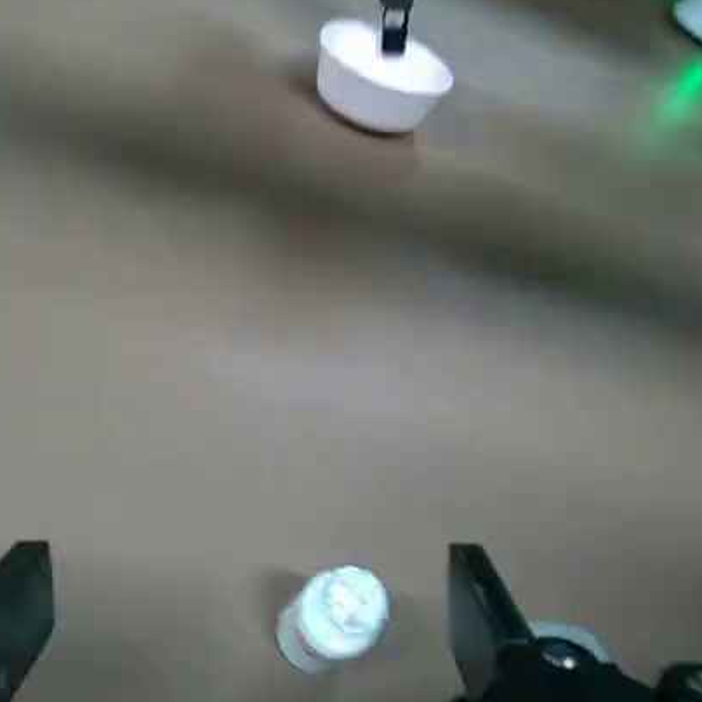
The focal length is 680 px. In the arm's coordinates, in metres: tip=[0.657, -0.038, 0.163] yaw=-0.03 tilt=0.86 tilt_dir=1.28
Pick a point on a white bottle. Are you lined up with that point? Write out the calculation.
White bottle: pixel (336, 615)
Where the gripper would land, going straight down: (166, 698)
Error right in the picture ≈ 0.060 m
Error up in the picture ≈ 0.027 m
Picture right, in the arm's axes = (cos(yaw), sin(yaw)) = (cos(-0.03), sin(-0.03)) = (1.000, -0.030)
Picture up, in the arm's axes = (-sin(yaw), cos(yaw)) = (0.030, 1.000)
Move = error right · picture right + error up · picture up = 0.060 · (1.000, -0.030) + 0.027 · (0.030, 1.000) = (0.061, 0.025) m
Goal = tip + move = (0.657, -0.038) + (0.061, 0.025) = (0.718, -0.013) m
Distance to move = √(0.061² + 0.025²) = 0.066 m
Lined up (within 0.02 m)? 0.066 ≥ 0.02, so no
